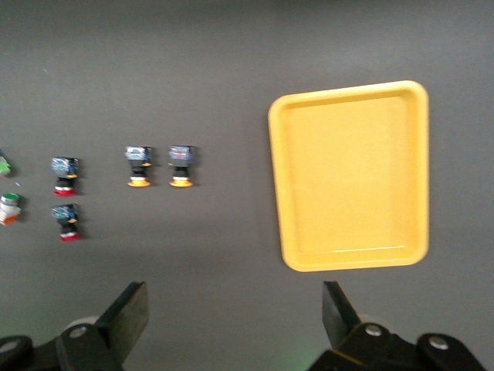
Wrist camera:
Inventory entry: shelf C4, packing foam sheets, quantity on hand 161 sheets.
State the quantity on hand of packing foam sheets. There are 161 sheets of packing foam on hand.
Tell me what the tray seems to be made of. The tray seems to be made of plastic.
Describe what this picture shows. A yellow tray and several small colorful objects sit on a grey surface, with two dark gripper fingers at the bottom edge.
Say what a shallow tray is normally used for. Holding or carrying small items.
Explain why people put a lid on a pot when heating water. A lid keeps heat in, so the water boils faster.
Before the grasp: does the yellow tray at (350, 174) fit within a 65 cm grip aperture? Yes.
